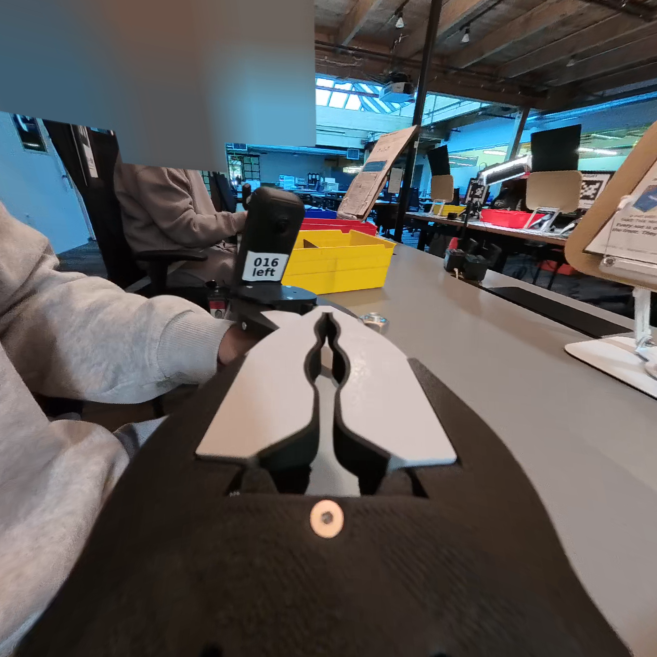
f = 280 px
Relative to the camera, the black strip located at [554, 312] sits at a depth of 56.5 centimetres.
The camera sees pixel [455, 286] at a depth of 69.6 centimetres.
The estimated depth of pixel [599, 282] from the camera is 319.8 centimetres.
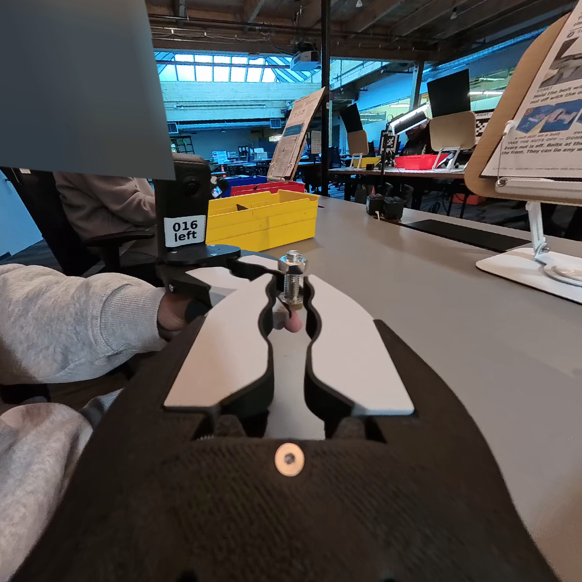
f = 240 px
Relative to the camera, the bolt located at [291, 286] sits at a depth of 14.9 centimetres.
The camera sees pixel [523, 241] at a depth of 51.7 centimetres.
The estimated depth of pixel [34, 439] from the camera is 21.1 centimetres.
